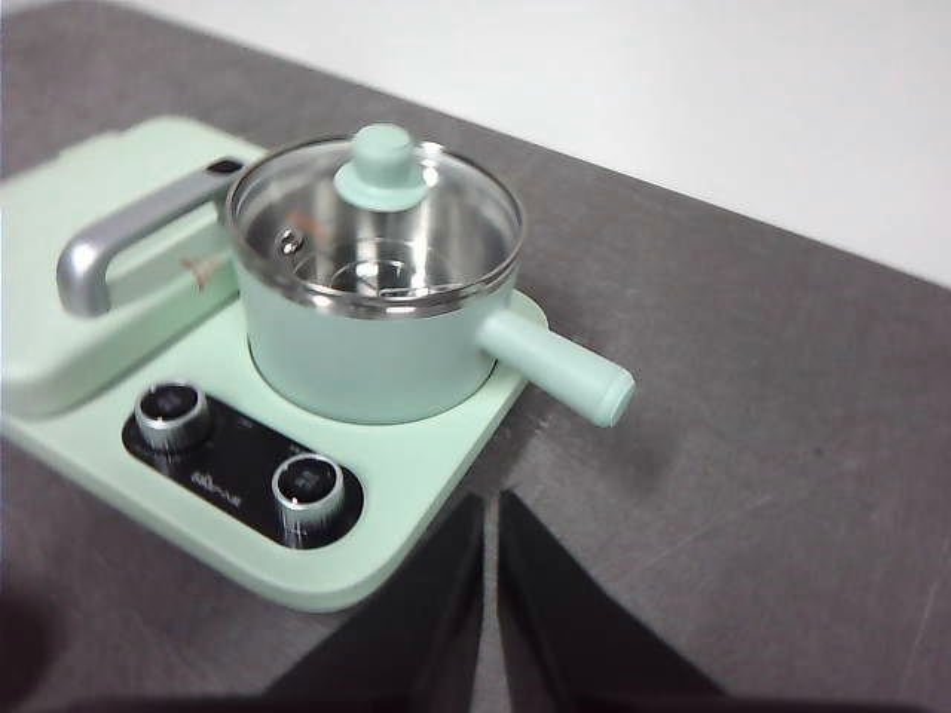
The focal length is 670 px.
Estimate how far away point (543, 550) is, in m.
0.097
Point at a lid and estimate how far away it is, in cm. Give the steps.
Pixel: (367, 223)
Opposite edges: (229, 221), (522, 221)
Size in pixels = 522 − 229 = 293 px
True size ≈ 15.6 cm
Depth = focal length × true size / size in pixels = 670 × 15.6 / 293 = 35.7 cm
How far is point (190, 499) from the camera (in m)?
0.324
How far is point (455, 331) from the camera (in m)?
0.341
